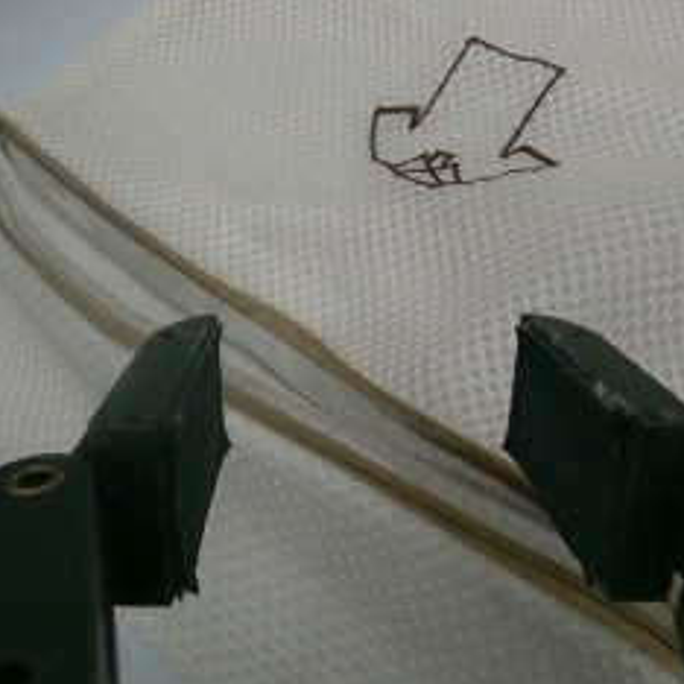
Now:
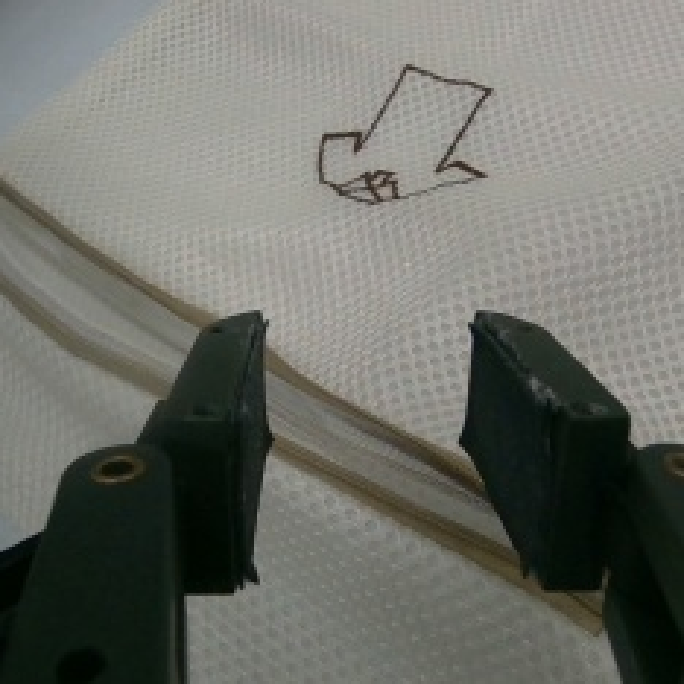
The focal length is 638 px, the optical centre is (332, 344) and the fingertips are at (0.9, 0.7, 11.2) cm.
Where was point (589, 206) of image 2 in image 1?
[679, 205]
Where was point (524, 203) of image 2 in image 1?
[605, 197]
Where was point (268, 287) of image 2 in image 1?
[315, 272]
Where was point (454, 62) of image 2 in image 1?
[523, 37]
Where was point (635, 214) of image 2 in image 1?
out of view
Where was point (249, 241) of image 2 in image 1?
[296, 220]
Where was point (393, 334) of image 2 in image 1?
[460, 334]
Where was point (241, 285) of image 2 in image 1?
[285, 267]
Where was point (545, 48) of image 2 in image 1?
[623, 27]
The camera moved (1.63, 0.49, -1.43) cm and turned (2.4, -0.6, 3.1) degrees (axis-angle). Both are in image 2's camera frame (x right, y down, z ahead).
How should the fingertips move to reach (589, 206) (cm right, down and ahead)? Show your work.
Same point in image 1: (679, 205)
Lens distortion: small
Corrected for the turn = (679, 205) rotated by (-2.4, 0.6, -3.1) degrees = (677, 213)
Shift in x = 677 - 589 = 88 px
Pixels from centre = 677 - 332 = 345 px
Depth = (focal length * move right - pixels from centre * move ahead) / shift = (638 * 1.63 - 345 * (-1.43)) / 88 = (1039.94 - (-493.35)) / 88 = 1533.29 / 88 = 17.4 cm
Right of the camera = (x - centre x) * depth / focal length = (589 - 332) * 17.4 / 638 = 7.0 cm
Down from the camera = (y - centre y) * depth / focal length = (206 - 344) * 17.4 / 638 = -3.8 cm
Offset = (right, down, depth) - fingertips = (7.0, -3.8, 17.4) - (0.9, 0.7, 11.2) = (6.1, -4.5, 6.2) cm
Between the fingers? no
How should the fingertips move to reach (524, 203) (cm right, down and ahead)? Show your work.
Same point in image 1: (605, 197)
Lens distortion: small
Corrected for the turn = (605, 197) rotated by (-2.4, 0.6, -3.1) degrees = (603, 210)
Shift in x = 603 - 524 = 79 px
Pixels from centre = 603 - 332 = 271 px
Depth = (focal length * move right - pixels from centre * move ahead) / shift = (638 * 1.63 - 271 * (-1.43)) / 79 = (1039.94 - (-387.53)) / 79 = 1427.47 / 79 = 18.1 cm
Right of the camera = (x - centre x) * depth / focal length = (524 - 332) * 18.1 / 638 = 5.4 cm
Down from the camera = (y - centre y) * depth / focal length = (203 - 344) * 18.1 / 638 = -4.0 cm
Offset = (right, down, depth) - fingertips = (5.4, -4.0, 18.1) - (0.9, 0.7, 11.2) = (4.5, -4.7, 6.9) cm
Between the fingers? no
